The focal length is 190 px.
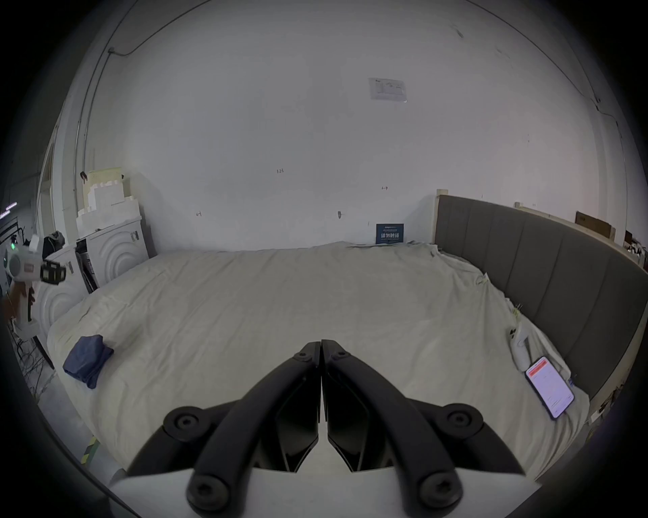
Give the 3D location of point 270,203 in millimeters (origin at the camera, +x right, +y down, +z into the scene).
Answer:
(-329, -344, 1111)

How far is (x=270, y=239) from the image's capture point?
1191mm

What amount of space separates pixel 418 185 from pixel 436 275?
64.5cm

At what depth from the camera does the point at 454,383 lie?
26.7cm

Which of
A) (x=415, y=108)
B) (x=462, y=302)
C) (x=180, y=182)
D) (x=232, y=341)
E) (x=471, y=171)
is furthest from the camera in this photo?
(x=180, y=182)

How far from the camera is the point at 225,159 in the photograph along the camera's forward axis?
101.3cm

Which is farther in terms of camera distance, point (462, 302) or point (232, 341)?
point (462, 302)

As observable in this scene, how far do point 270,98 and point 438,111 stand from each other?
103.8cm

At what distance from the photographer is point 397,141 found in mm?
933

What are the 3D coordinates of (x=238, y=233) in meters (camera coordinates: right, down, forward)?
(-0.575, -0.171, 1.190)

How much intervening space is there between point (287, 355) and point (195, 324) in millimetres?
311

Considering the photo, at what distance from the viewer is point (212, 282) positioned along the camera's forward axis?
71.5cm

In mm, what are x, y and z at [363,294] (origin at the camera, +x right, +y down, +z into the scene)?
(125, 110, 590)

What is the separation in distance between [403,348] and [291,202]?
3.208 feet

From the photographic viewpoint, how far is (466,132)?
84.5 cm

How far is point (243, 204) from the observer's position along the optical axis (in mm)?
1121

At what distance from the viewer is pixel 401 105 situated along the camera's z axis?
33.07 inches

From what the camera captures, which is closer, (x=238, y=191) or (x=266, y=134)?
(x=266, y=134)

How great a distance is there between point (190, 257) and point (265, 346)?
974 mm

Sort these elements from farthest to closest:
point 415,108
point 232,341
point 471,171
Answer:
point 471,171, point 415,108, point 232,341

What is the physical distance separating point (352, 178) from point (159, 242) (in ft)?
5.353

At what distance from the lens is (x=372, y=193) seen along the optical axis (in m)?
1.060
